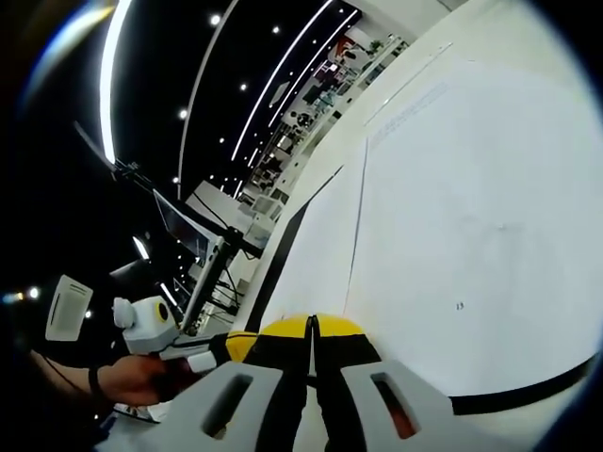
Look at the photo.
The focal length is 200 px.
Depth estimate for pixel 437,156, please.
Somewhere near 10.8cm.
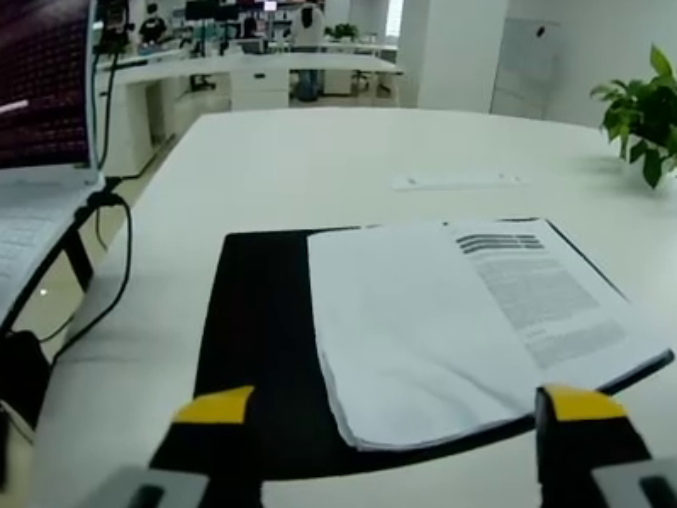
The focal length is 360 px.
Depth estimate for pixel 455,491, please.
Somewhere near 20.2cm.
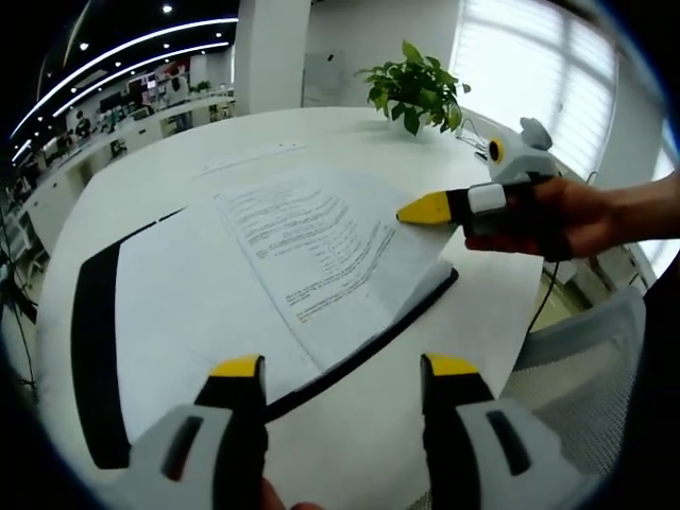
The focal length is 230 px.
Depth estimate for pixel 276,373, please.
Somewhere near 14.6cm.
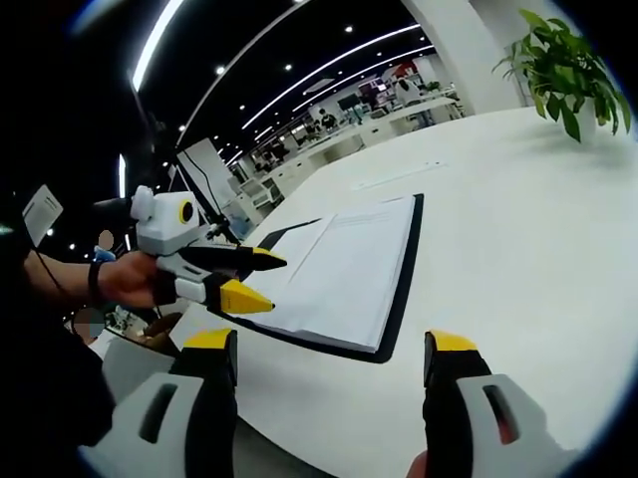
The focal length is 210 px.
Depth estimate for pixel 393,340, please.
Somewhere near 18.4cm.
